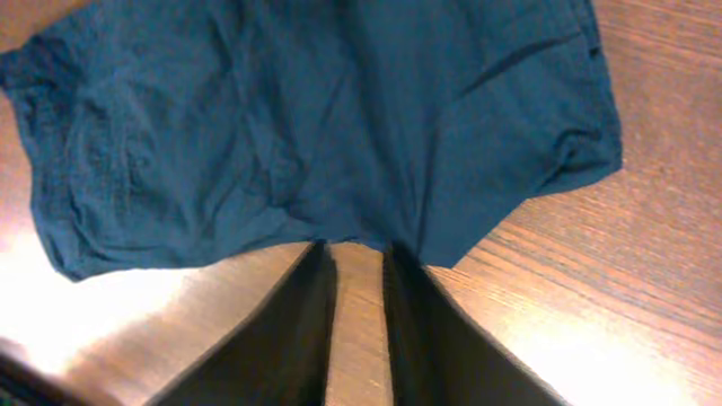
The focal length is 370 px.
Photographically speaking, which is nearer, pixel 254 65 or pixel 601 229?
pixel 601 229

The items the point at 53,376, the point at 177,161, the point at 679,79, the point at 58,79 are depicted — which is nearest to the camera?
the point at 679,79

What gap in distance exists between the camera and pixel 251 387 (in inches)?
1.90

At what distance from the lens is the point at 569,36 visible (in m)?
0.250

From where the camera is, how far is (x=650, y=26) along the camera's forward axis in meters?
0.248

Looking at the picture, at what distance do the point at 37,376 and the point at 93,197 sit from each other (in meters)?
0.234

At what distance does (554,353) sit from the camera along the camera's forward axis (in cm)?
27.3

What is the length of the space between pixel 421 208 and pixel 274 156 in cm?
12.5

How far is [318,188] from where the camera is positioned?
295 mm

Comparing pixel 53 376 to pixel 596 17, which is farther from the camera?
pixel 53 376

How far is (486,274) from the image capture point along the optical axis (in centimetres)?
28.3

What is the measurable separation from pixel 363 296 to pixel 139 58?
0.285 metres

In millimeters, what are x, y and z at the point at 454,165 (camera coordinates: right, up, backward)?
(72, 27, -272)

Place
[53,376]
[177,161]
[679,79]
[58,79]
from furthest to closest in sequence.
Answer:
1. [53,376]
2. [58,79]
3. [177,161]
4. [679,79]

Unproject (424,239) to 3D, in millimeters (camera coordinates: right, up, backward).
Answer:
(51, -29, -277)

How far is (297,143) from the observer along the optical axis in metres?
0.296

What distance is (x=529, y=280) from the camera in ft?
0.903

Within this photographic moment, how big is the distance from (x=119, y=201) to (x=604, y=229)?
0.402 m

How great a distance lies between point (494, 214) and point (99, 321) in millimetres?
403

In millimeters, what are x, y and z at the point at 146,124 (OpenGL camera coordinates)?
(-185, 67, -318)

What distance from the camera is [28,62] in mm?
351

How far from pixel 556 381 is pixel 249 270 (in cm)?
26.6

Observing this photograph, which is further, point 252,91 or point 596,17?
point 252,91
